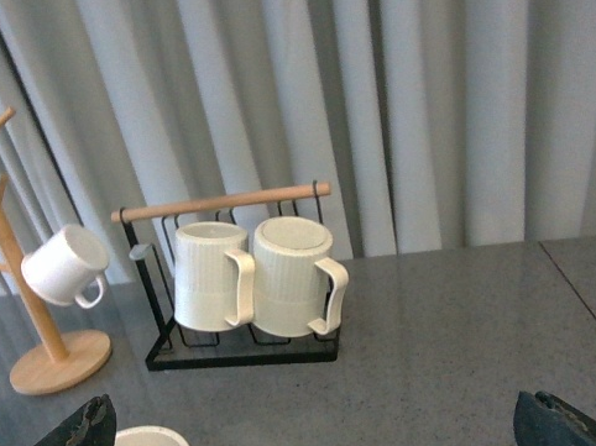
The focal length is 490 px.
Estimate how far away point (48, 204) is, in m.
0.763
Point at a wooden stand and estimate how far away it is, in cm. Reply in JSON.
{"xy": [62, 362], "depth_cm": 61.5}
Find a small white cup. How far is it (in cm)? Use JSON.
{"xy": [73, 261], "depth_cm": 53.1}
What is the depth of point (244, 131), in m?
0.655
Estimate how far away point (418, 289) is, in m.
0.627
